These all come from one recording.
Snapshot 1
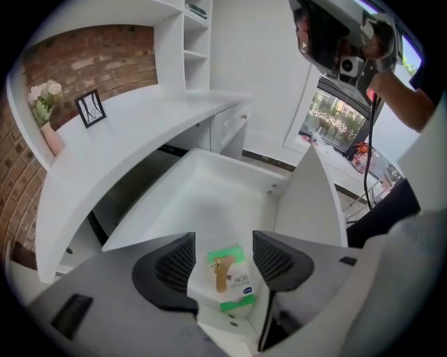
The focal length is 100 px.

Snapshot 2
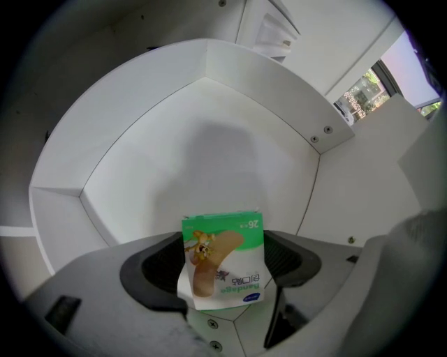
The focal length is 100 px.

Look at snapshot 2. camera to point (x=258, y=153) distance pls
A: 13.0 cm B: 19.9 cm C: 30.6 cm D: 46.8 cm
A
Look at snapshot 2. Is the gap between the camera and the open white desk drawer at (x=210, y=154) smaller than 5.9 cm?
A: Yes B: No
B
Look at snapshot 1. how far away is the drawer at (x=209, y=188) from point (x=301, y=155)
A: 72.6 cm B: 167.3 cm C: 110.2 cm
C
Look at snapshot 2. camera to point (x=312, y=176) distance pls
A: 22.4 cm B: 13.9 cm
B
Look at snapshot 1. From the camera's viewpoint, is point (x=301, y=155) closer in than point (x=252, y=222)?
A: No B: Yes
A
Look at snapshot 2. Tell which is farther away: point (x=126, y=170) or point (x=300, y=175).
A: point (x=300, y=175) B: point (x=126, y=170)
A
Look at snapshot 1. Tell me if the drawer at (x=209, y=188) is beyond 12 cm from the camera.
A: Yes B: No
A
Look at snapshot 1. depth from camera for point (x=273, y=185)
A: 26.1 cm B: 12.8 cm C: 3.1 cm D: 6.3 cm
A
